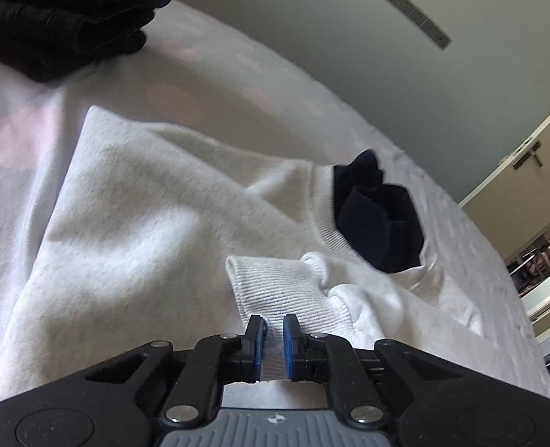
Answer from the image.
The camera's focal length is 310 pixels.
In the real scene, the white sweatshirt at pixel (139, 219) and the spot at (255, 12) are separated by 162.3 cm, point to point.
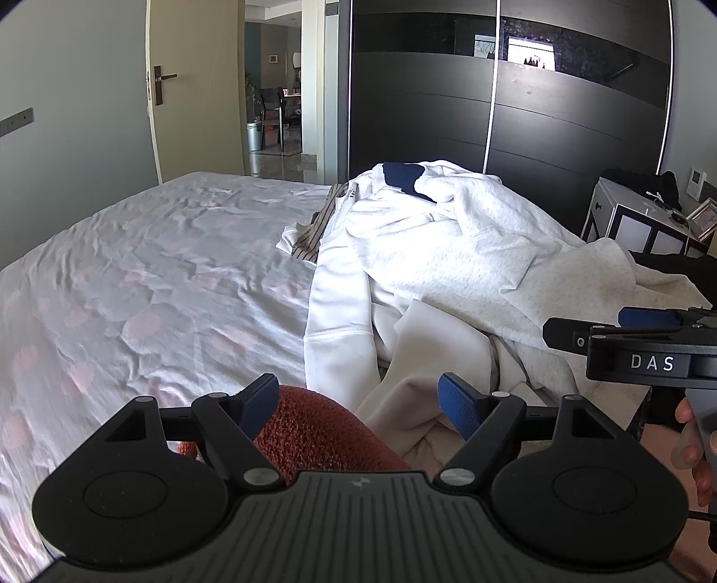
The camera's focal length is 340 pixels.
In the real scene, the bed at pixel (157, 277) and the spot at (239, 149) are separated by 193.1 cm, point to point.
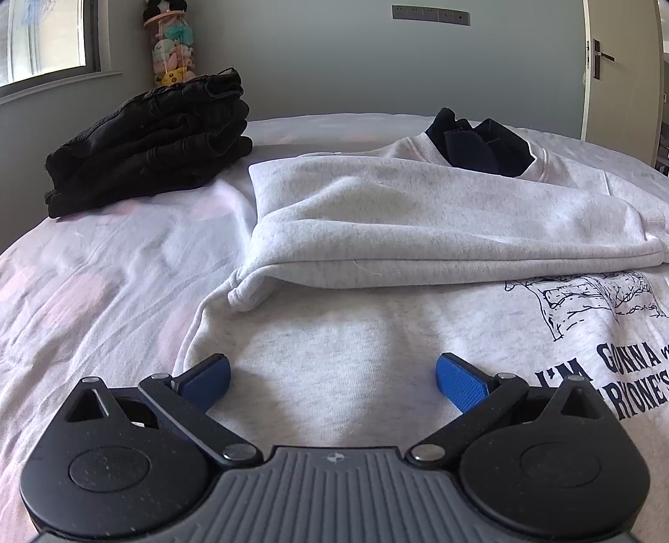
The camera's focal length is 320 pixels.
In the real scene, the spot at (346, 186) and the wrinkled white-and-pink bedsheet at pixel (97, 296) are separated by 21.8 cm, point to point.
